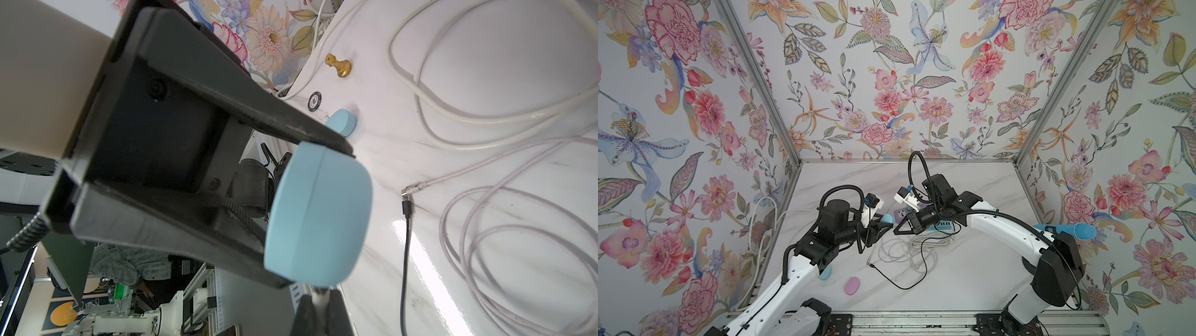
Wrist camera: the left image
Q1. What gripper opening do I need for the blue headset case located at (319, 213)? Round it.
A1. Roughly 3 cm.

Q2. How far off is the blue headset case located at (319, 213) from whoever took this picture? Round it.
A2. Roughly 6 cm.

